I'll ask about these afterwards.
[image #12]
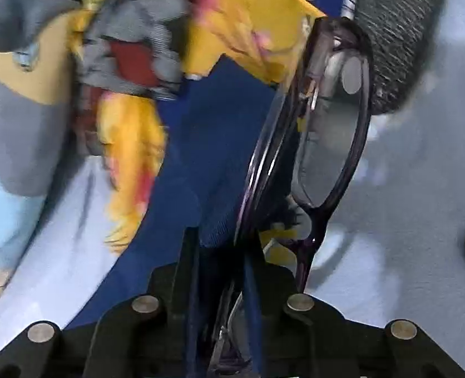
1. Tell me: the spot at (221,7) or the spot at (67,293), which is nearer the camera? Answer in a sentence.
The nearer one is the spot at (221,7).
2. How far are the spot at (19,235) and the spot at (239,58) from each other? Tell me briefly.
Roughly 0.379 m.
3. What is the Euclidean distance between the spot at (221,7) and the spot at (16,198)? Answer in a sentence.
I'd say 0.339 m.
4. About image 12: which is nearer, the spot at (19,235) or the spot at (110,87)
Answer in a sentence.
The nearer one is the spot at (110,87).
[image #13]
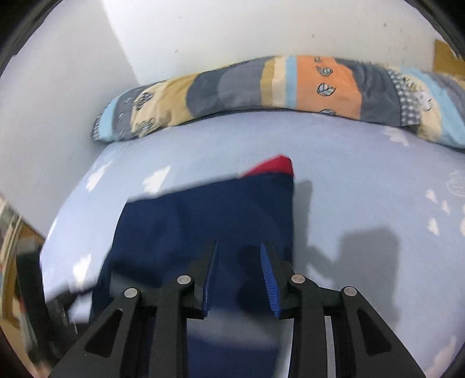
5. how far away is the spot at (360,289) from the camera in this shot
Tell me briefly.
About 0.148 m from the camera.
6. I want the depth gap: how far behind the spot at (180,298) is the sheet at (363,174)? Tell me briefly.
0.179 m.
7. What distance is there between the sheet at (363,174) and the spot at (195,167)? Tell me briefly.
0.313 m or so.
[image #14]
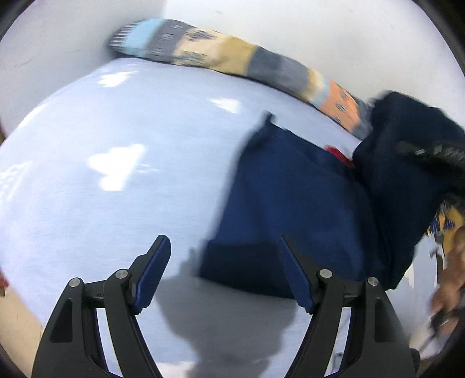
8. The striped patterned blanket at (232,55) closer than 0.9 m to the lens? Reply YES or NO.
YES
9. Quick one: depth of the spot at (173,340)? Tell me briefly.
Maybe 0.127 m.
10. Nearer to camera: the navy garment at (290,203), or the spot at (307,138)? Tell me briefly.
The navy garment at (290,203), it seems.
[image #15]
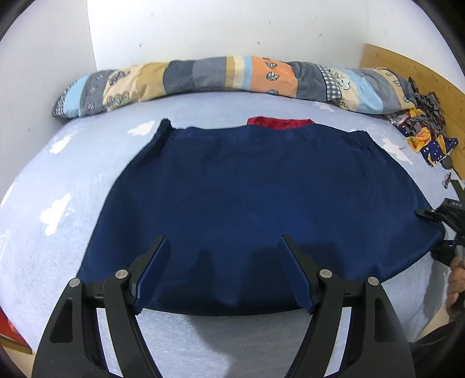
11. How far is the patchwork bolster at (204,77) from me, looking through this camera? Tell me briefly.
0.511 m from the camera.
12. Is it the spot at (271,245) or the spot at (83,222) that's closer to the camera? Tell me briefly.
Closer: the spot at (271,245)
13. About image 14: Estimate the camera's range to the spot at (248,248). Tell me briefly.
Close to 0.190 m.
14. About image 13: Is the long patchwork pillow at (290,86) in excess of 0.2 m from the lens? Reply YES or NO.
YES
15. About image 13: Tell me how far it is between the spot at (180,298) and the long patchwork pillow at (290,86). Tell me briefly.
About 0.448 m apart.
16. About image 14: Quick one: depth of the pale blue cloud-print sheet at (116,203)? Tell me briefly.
About 0.195 m.
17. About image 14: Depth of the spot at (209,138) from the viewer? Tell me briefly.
0.305 m, roughly.
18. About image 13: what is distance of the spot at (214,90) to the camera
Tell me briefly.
Maybe 0.409 m.
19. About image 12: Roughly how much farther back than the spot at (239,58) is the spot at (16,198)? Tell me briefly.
by 0.199 m
